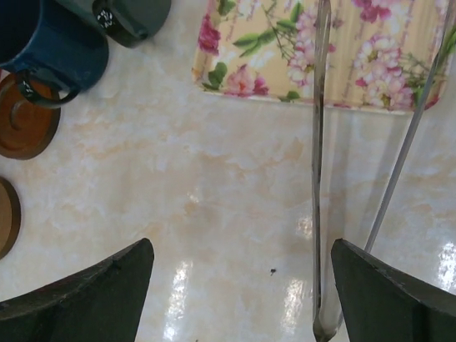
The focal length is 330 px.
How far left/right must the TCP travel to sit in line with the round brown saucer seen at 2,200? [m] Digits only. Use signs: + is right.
-0.294
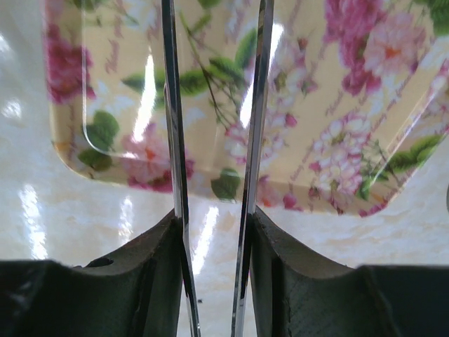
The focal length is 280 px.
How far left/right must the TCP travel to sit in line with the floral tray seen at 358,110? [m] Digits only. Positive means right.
0.082
